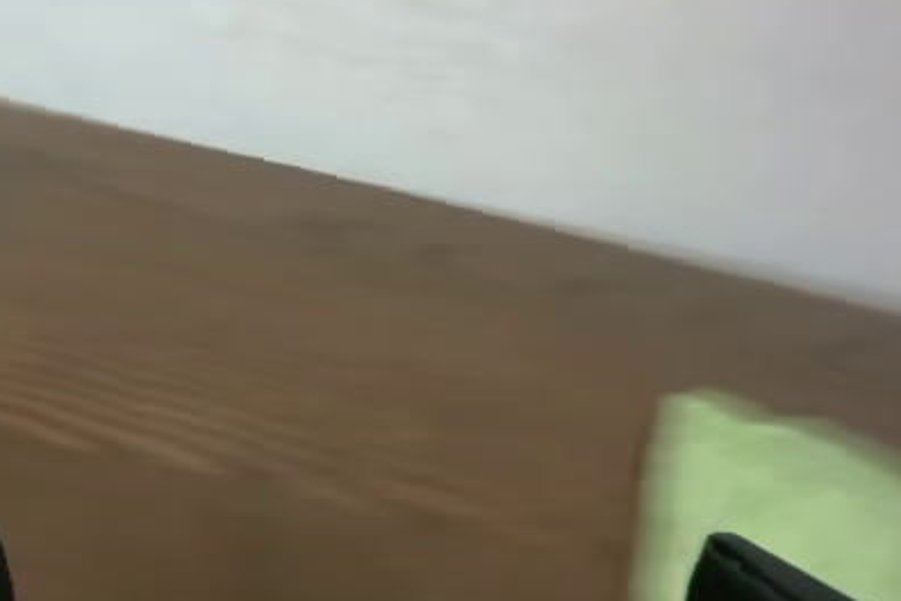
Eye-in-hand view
the cloth at 838,536 distance from fingertips: 39.3 centimeters.
